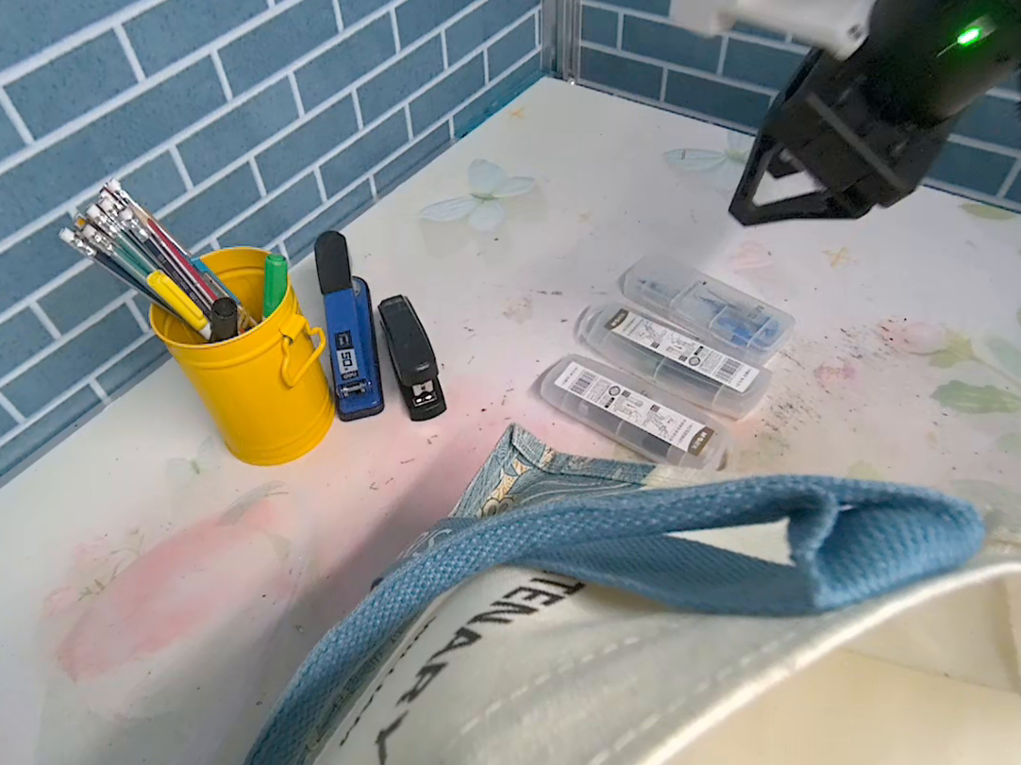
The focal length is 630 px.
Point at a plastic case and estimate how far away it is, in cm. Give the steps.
Position in the image: (667, 430)
Opposite edges: (551, 368), (724, 458)
Size in the image = sqrt((724 - 551)^2 + (458 - 368)^2) = 195 px
True size: about 13.9 cm
Depth = focal length * true size / size in the image = 630 * 13.9 / 195 = 44.9 cm
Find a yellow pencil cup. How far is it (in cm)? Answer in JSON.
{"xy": [259, 378], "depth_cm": 42.4}
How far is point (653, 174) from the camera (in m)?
0.629
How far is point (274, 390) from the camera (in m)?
0.436
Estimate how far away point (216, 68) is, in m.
0.501
